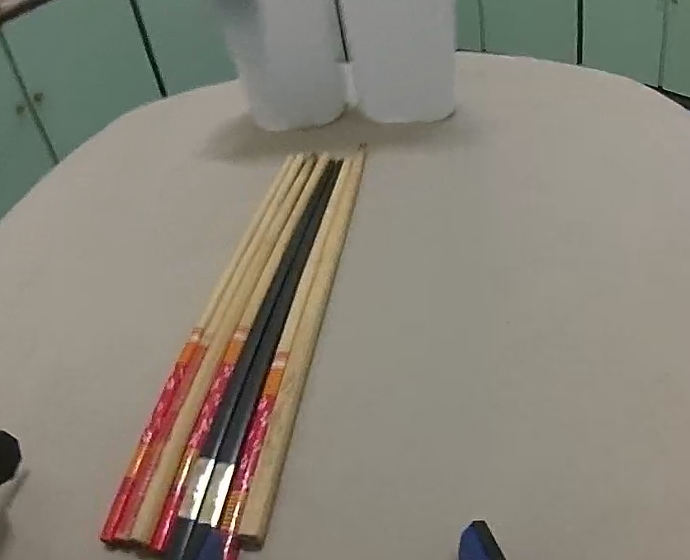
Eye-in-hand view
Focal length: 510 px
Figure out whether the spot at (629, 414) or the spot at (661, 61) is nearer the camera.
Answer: The spot at (629, 414) is nearer the lens.
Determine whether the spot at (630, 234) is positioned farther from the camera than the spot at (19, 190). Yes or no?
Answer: No
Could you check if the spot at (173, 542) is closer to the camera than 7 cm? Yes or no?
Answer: No
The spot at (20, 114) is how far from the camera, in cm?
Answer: Close to 120.0 cm.
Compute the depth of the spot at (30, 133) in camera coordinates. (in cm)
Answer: Somewhere near 124.7 cm.
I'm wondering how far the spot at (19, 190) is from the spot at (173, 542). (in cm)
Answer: That's roughly 151.3 cm.
